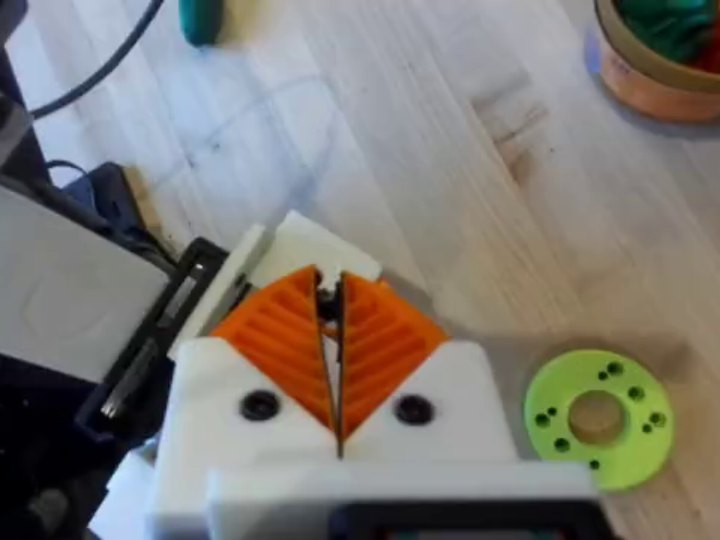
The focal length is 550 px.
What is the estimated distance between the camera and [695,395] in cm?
37.4

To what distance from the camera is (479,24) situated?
432mm

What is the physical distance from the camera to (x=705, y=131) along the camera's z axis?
391mm

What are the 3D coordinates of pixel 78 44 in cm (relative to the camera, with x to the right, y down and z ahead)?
(-26.9, -21.6, 50.7)

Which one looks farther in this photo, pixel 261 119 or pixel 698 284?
pixel 261 119

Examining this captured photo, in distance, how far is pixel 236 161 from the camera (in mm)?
460

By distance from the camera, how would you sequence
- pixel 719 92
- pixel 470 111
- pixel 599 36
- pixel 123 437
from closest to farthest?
pixel 123 437
pixel 719 92
pixel 599 36
pixel 470 111

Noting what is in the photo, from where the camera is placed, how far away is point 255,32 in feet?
1.542

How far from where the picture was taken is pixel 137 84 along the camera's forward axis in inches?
19.22

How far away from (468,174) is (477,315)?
0.106 m

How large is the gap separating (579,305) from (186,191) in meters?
0.325

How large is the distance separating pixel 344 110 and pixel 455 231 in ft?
0.443

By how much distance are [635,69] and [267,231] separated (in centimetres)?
24.3

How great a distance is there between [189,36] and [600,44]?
12.76 inches

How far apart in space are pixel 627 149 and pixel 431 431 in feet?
1.126

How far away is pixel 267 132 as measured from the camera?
45.7 centimetres

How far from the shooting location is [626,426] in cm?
36.9

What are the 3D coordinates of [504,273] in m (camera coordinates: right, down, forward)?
(0.105, 0.003, 0.406)

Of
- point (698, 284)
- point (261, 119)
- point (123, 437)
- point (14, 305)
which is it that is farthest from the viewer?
point (261, 119)

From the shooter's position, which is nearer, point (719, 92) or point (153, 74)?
point (719, 92)

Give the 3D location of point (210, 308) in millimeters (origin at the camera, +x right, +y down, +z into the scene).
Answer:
(-66, 17, 238)

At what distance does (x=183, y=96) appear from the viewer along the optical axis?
47.7cm

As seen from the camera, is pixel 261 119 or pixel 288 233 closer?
pixel 288 233
